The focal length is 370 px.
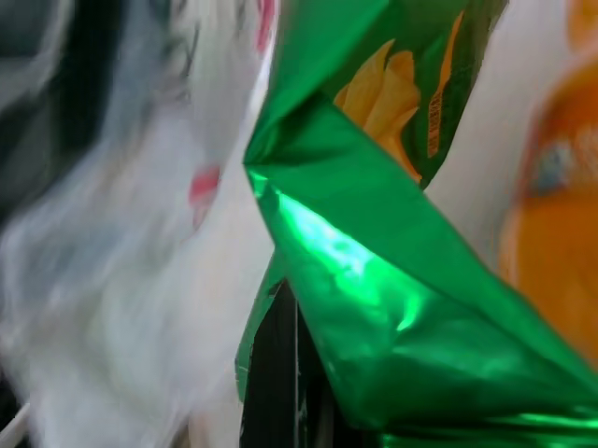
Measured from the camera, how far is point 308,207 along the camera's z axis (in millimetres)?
60

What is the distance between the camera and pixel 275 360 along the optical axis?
6.3 cm

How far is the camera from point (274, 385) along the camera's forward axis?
0.061 m

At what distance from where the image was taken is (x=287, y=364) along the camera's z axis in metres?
0.061

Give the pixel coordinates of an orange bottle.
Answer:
(551, 224)

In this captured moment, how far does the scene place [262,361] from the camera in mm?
65

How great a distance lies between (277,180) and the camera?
0.203 feet

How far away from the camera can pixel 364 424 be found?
60 mm
